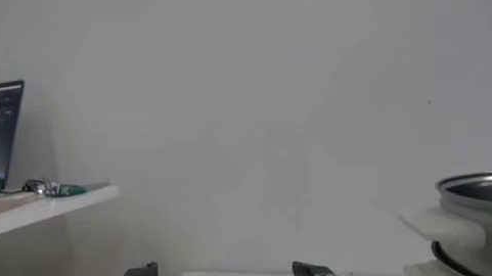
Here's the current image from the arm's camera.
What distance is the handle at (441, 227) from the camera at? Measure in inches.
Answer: That's 12.0 inches.
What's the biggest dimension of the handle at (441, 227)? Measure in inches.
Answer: 3.3 inches.
